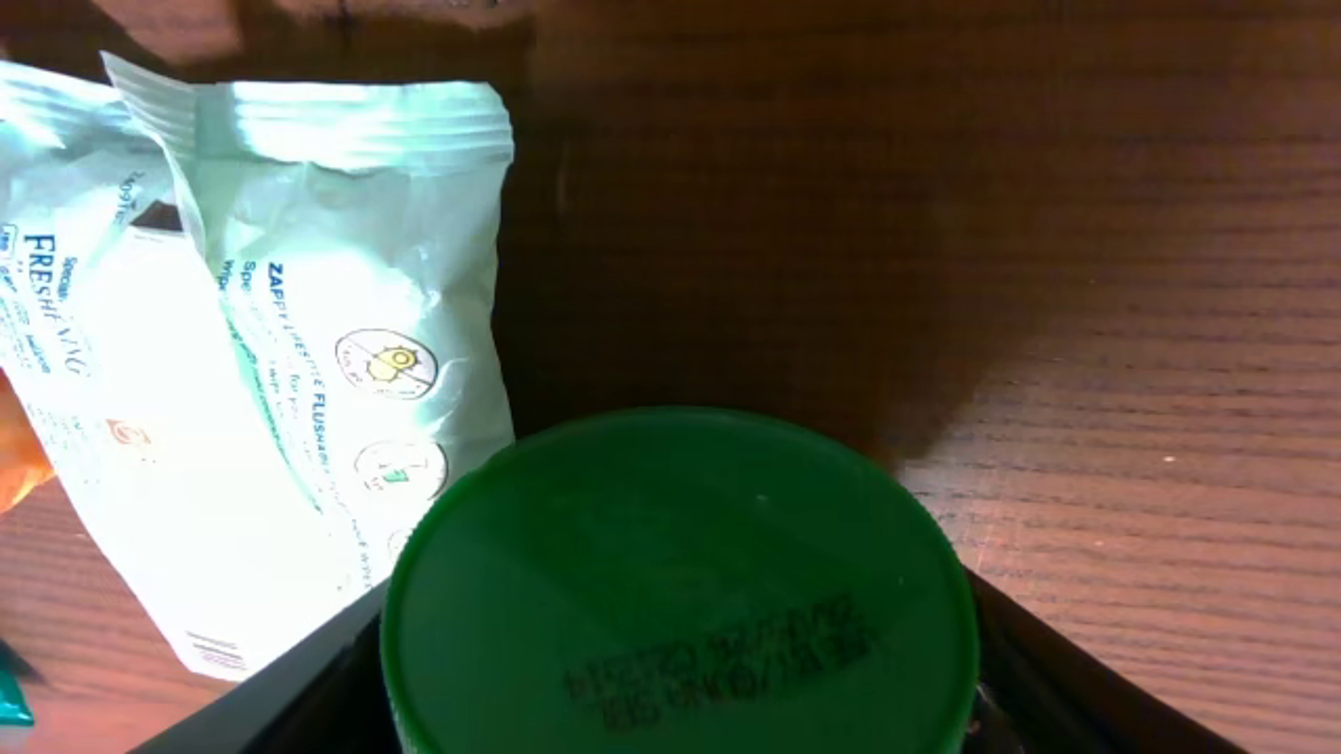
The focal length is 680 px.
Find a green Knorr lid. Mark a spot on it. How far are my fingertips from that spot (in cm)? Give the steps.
Where the fingertips would meet: pixel (663, 623), depth: about 9.5 cm
Green Knorr lid: pixel (682, 585), depth: about 7.0 cm
Forward = object depth - fingertip depth = 7.0 - 9.5 = -2.5 cm
Right of the fingertips: about 0.2 cm
Down from the fingertips: about -1.3 cm
Total distance = sqrt(forward^2 + right^2 + down^2) = sqrt((-2.5)^2 + 0.2^2 + (-1.3)^2) = 2.8 cm
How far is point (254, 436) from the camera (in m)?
0.094
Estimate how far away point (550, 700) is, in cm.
6.3
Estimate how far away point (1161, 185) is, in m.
0.082
